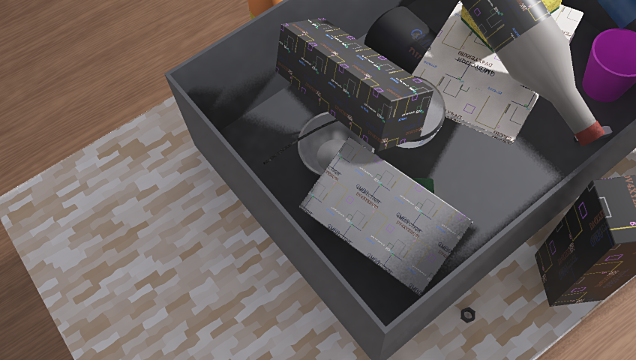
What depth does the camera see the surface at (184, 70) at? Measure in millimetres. I'd estimate 759 mm.
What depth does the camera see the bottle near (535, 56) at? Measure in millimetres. I'd estimate 719 mm.
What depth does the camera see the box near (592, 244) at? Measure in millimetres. I'd estimate 630 mm.
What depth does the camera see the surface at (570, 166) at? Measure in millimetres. I'd estimate 855 mm.
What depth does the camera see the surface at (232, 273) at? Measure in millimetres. I'd estimate 807 mm.
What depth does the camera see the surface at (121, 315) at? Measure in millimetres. I'd estimate 788 mm.
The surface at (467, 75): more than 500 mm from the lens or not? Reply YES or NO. YES.
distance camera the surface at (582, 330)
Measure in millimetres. Estimated at 1614 mm.
